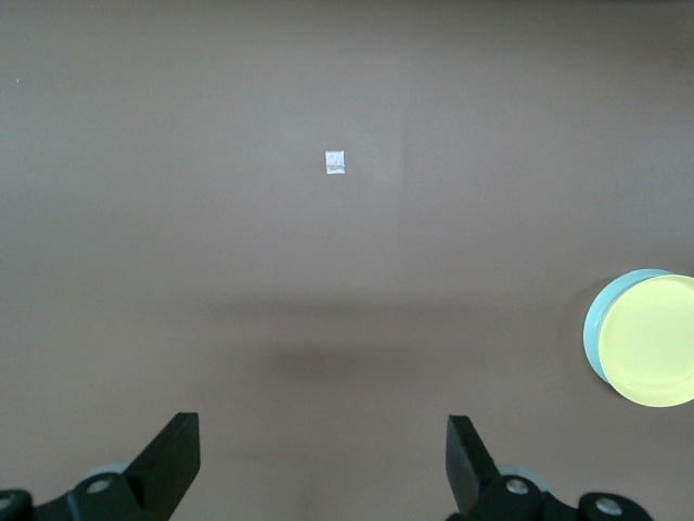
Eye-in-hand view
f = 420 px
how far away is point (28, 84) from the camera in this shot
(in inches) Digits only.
21.5
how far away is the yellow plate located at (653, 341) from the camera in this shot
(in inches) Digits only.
23.0
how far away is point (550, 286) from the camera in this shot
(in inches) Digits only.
23.2
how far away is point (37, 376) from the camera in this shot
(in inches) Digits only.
23.4
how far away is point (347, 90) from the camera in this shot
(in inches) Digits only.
21.8
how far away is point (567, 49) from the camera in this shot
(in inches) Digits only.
21.6
